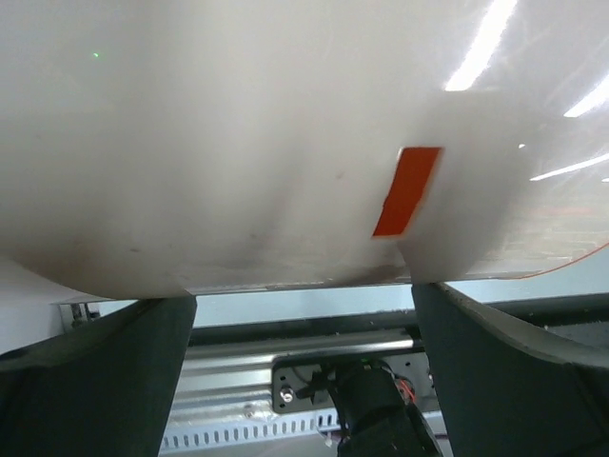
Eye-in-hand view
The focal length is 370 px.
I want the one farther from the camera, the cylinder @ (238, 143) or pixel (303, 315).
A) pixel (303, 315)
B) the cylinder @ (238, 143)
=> A
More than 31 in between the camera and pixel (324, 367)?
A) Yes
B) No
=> B
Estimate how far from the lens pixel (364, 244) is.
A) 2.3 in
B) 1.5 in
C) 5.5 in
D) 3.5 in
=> D
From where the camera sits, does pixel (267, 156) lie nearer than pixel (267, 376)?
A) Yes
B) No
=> A
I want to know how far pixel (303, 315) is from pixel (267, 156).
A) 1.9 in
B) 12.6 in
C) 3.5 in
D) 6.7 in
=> B
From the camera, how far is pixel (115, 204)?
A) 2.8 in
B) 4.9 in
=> A
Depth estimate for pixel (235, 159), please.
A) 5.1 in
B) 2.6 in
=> B
